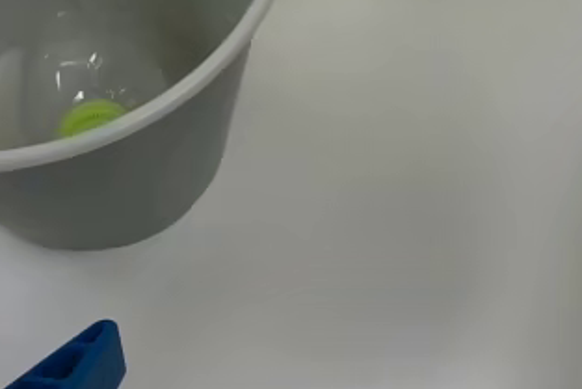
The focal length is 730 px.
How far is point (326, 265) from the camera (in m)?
0.457
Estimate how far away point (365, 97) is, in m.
0.508
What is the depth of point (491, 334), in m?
0.462
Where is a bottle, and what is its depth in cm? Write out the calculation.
Location: (73, 73)
Edges: (22, 91), (147, 38)
Span in the image = √((147 − 22)² + (91 − 38)²) = 136 px
Actual span ≈ 8.2 cm
Distance = focal length × actual span / span in the image = 730 × 8.2 / 136 = 44.0 cm
